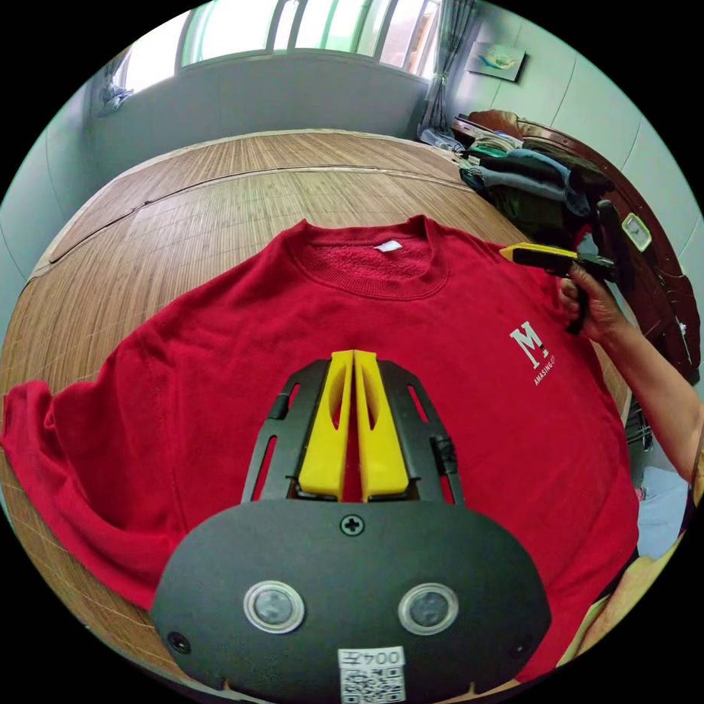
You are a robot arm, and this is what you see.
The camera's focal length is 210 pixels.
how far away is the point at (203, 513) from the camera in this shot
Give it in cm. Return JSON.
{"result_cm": 9.8}
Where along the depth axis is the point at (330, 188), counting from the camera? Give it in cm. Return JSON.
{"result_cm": 33.8}
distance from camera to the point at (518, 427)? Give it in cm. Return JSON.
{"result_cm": 16.7}
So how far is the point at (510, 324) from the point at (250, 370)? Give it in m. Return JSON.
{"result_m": 0.306}
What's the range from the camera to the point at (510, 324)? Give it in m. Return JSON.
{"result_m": 0.238}
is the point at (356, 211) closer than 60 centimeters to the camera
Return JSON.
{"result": true}
